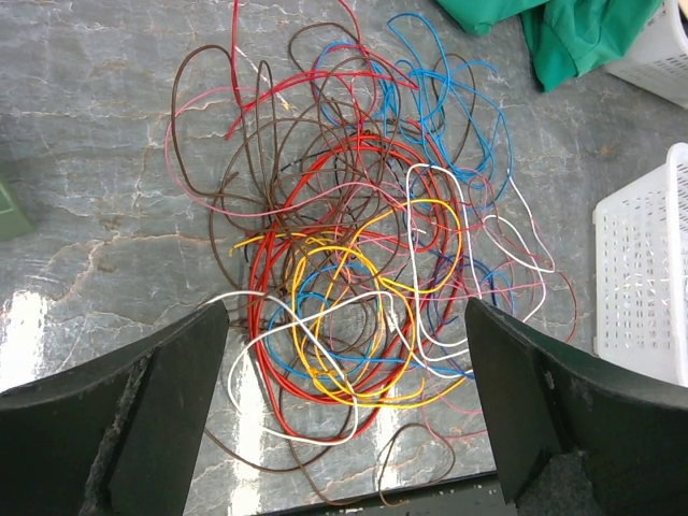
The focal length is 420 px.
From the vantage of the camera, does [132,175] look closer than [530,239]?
Yes

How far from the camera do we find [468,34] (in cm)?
44.5

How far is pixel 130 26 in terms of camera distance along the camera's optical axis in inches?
11.00

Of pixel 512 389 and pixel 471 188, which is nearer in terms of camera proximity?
pixel 512 389

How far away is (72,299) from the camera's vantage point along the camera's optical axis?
0.244 metres

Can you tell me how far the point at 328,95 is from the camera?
348mm

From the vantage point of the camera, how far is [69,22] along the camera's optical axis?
262 mm

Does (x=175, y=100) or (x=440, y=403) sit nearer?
(x=175, y=100)

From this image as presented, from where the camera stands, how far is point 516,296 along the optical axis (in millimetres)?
429

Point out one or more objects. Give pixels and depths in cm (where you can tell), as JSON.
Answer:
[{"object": "tangled multicoloured cables", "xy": [355, 247]}, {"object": "grey tabletop", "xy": [97, 161], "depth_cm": 25.9}]

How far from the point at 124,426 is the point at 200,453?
0.212 m

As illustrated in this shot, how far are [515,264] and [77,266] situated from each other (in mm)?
381

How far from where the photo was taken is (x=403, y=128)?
1.250 feet

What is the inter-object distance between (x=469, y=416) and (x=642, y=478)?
1.121ft

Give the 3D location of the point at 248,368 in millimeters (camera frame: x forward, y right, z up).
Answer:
(288, -69, -74)

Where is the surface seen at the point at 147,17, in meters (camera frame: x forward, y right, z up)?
(0.285, -0.139, 0.165)

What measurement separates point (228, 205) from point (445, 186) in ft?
0.674

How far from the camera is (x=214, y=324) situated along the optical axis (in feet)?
0.446
